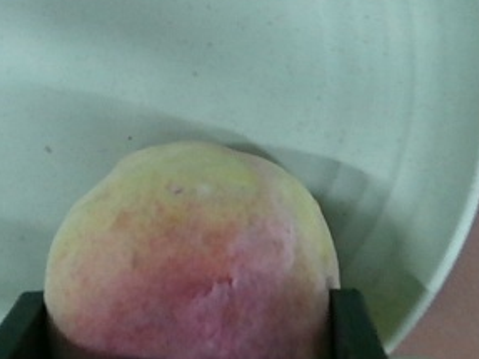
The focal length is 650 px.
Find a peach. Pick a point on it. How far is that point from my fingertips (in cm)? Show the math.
Where the fingertips would meet: pixel (191, 319), depth ≈ 16.4 cm
Peach: pixel (191, 274), depth ≈ 12.9 cm
Ahead = object depth − fingertip depth = 12.9 − 16.4 = -3.5 cm
Right of the fingertips ≈ 0.2 cm
Down from the fingertips ≈ -2.2 cm
Distance = √(ahead² + right² + down²) = √((-3.5)² + 0.2² + (-2.2)²) = 4.1 cm
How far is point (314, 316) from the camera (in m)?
0.137
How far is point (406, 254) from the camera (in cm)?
16.8
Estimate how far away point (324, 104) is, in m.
0.176
